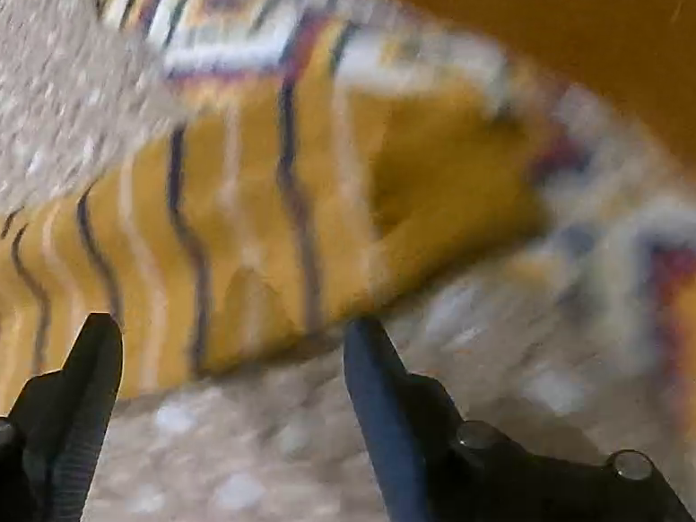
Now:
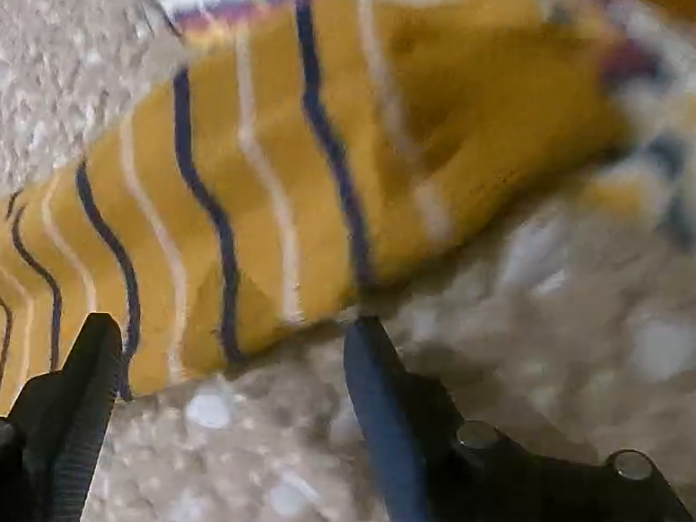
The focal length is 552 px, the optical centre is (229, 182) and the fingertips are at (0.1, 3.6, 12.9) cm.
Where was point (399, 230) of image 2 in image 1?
[346, 282]
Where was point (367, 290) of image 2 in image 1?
[314, 329]
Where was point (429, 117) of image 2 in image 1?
[384, 190]
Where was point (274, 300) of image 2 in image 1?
[239, 329]
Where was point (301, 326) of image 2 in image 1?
[259, 353]
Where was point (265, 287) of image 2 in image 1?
[233, 318]
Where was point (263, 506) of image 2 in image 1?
[217, 502]
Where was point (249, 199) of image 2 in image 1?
[226, 244]
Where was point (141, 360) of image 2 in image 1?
[126, 368]
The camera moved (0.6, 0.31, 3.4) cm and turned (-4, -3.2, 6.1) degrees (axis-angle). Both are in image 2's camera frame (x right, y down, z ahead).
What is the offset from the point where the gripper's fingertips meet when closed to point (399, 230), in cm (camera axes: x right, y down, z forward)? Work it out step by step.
Match in image 1: (346, 282)
Lens distortion: too large to triangulate
Depth: about 13.5 cm
Right of the camera = (x - centre x) * depth / focal length = (399 - 229) * 13.5 / 552 = 4.2 cm
Down from the camera = (y - centre y) * depth / focal length = (230 - 182) * 13.5 / 552 = 1.2 cm
Offset = (right, down, depth) - fingertips = (4.2, 1.2, 13.5) - (0.1, 3.6, 12.9) = (4.1, -2.4, 0.6) cm
Between the fingers? no
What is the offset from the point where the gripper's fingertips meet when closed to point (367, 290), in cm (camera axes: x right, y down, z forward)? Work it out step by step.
Match in image 1: (314, 329)
Lens distortion: too large to triangulate
Depth: about 14.1 cm
Right of the camera = (x - centre x) * depth / focal length = (367 - 229) * 14.1 / 552 = 3.5 cm
Down from the camera = (y - centre y) * depth / focal length = (290 - 182) * 14.1 / 552 = 2.8 cm
Offset = (right, down, depth) - fingertips = (3.5, 2.8, 14.1) - (0.1, 3.6, 12.9) = (3.4, -0.8, 1.2) cm
Between the fingers? maybe
